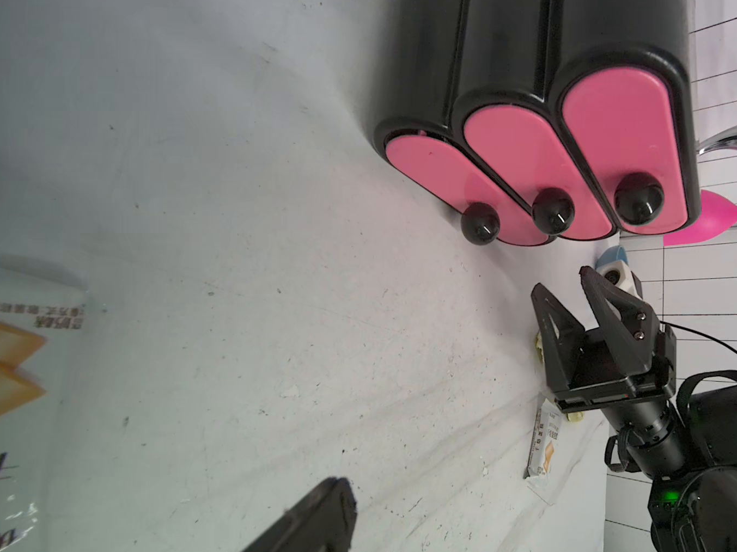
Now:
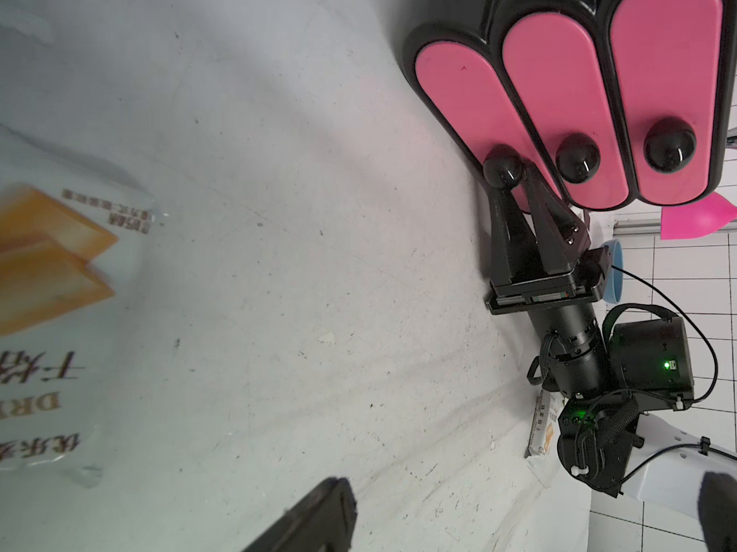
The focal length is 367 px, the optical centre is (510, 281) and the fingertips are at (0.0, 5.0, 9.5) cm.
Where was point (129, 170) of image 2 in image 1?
[65, 265]
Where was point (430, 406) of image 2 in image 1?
[410, 443]
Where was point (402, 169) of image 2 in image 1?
[368, 213]
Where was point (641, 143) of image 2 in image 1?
[612, 195]
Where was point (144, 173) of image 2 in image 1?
[82, 266]
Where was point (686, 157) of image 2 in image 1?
[656, 208]
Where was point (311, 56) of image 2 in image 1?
[260, 120]
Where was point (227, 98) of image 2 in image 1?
[169, 178]
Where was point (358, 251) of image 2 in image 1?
[322, 301]
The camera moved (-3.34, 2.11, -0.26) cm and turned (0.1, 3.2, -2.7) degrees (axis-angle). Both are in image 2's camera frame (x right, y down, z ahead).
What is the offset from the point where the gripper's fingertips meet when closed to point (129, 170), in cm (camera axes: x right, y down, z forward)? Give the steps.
Same point in image 1: (65, 265)
Lens distortion: small
Corrected for the turn = (65, 265) rotated by (-0.1, -3.2, 2.7) degrees = (12, 241)
Parallax in x = 12 - 129 = -117 px
Pixels from centre = 12 - 510 = -498 px
Depth = (focal length * move right - pixels from centre * move ahead) / parallax = (367 * (-3.34) - (-498) * (-0.26)) / (-117) = (-1225.78 - 129.48) / (-117) = -1355.26 / (-117) = 11.6 cm
Right of the camera ~ -12.1 cm
Down from the camera ~ -3.3 cm
From the fingertips = (right, down, depth) - fingertips = (-12.1, -3.3, 11.6) - (0.0, 5.0, 9.5) = (-12.1, -8.3, 2.1) cm
Between the fingers? no
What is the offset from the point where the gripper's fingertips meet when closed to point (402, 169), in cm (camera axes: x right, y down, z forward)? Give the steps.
Same point in image 1: (368, 213)
Lens distortion: small
Corrected for the turn = (368, 213) rotated by (-0.1, -3.2, 2.7) degrees = (347, 205)
Parallax in x = 347 - 402 = -55 px
Pixels from centre = 347 - 510 = -163 px
Depth = (focal length * move right - pixels from centre * move ahead) / parallax = (367 * (-3.34) - (-163) * (-0.26)) / (-55) = (-1225.78 - 42.38) / (-55) = -1268.16 / (-55) = 23.1 cm
Right of the camera ~ -6.8 cm
Down from the camera ~ -6.7 cm
From the fingertips = (right, down, depth) - fingertips = (-6.8, -6.7, 23.1) - (0.0, 5.0, 9.5) = (-6.8, -11.7, 13.6) cm
Between the fingers? no
